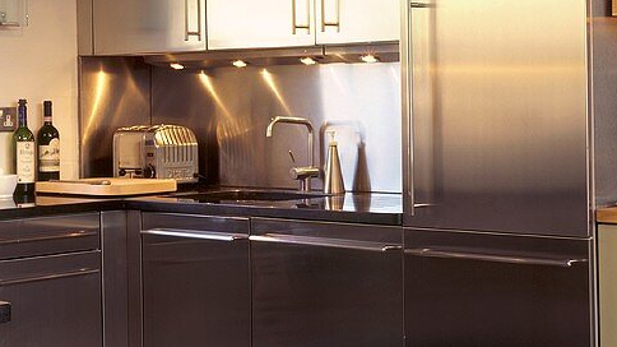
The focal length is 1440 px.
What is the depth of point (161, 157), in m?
5.55
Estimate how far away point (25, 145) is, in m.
5.53
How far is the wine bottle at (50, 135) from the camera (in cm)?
554.3
